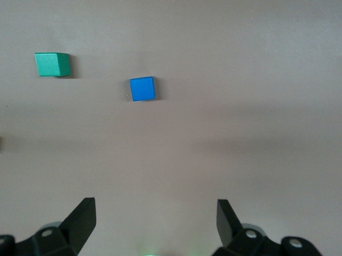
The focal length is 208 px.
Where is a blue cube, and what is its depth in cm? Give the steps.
Pixel: (143, 88)
Endpoints: (141, 77), (144, 100)
Size in pixels = √((144 − 141)² + (100 − 77)²) = 23 px
Actual size ≈ 5.1 cm
Distance = focal length × actual size ÷ size in pixels = 208 × 5.1 ÷ 23 = 46.1 cm
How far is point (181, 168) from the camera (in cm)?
57.3
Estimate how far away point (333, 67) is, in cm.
49.8
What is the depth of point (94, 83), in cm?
50.5
